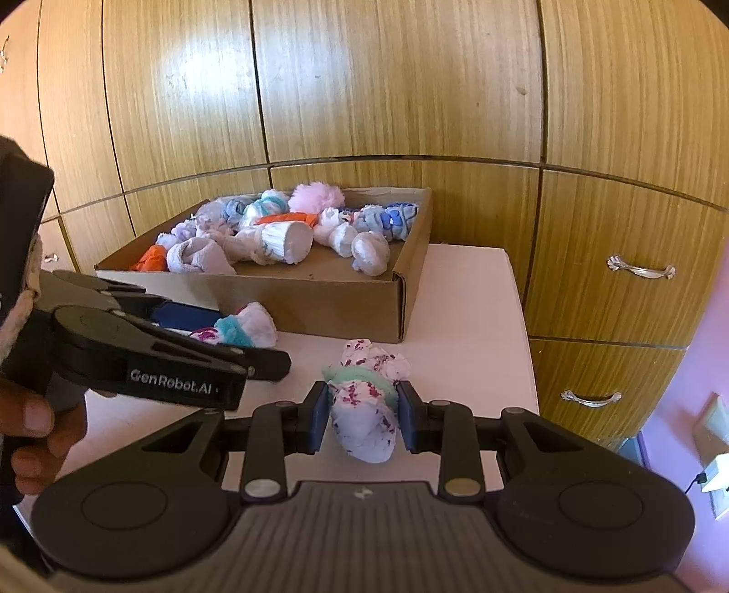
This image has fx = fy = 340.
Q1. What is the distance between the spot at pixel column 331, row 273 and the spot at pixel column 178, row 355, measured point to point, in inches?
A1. Roughly 6.8 in.

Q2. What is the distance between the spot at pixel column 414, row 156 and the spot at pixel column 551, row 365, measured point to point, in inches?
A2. Roughly 12.8 in.

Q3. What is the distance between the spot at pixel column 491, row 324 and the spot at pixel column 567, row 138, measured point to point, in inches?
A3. Roughly 8.5 in.

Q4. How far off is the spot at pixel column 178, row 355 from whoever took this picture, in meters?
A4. About 0.113 m.

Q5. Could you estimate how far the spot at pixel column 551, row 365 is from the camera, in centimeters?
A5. About 42.2 cm from the camera.

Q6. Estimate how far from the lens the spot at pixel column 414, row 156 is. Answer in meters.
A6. Roughly 0.331 m from the viewpoint.

